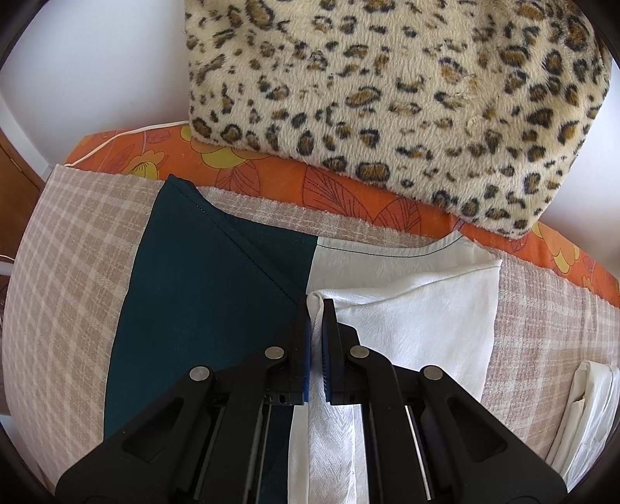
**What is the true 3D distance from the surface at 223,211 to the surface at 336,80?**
The Euclidean distance from the surface at 223,211 to the surface at 336,80 measures 131 mm.

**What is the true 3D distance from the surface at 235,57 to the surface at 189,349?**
The Euclidean distance from the surface at 235,57 to the surface at 189,349 measures 221 mm.

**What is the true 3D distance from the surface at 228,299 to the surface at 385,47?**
The Euclidean distance from the surface at 228,299 to the surface at 385,47 measures 198 mm.

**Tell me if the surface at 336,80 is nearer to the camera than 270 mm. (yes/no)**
yes

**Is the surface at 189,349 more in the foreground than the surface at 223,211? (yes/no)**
yes

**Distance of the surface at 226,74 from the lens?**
The surface at 226,74 has a depth from the camera of 154 mm.

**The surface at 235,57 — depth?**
The surface at 235,57 sits 144 mm from the camera.

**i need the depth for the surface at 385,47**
The z-distance from the camera to the surface at 385,47 is 113 mm.

